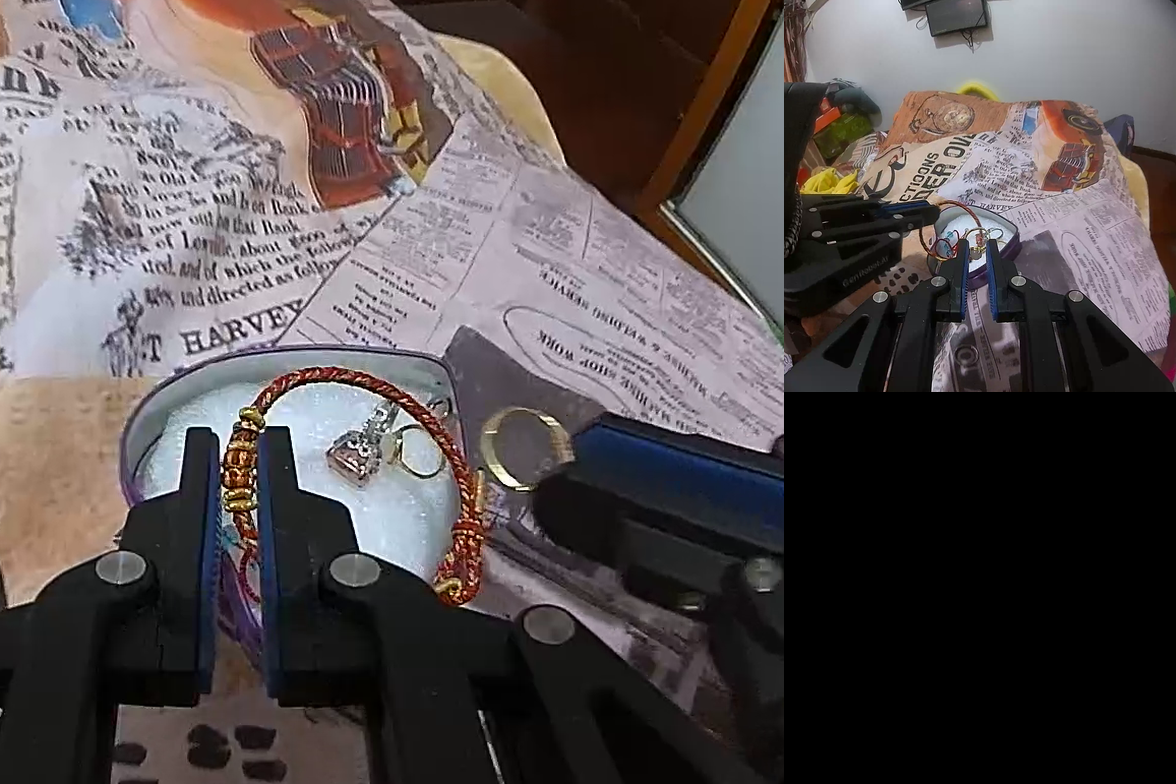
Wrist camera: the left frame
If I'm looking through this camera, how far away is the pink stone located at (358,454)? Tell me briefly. The pink stone located at (358,454) sits 18.0 centimetres from the camera.
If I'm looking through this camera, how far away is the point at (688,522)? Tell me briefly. The point at (688,522) sits 10.1 centimetres from the camera.
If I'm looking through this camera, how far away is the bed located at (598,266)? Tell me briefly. The bed located at (598,266) sits 28.2 centimetres from the camera.
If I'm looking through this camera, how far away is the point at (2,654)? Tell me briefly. The point at (2,654) sits 6.2 centimetres from the camera.
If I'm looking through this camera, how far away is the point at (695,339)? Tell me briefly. The point at (695,339) sits 27.4 centimetres from the camera.
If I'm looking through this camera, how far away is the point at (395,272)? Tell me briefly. The point at (395,272) sits 25.1 centimetres from the camera.
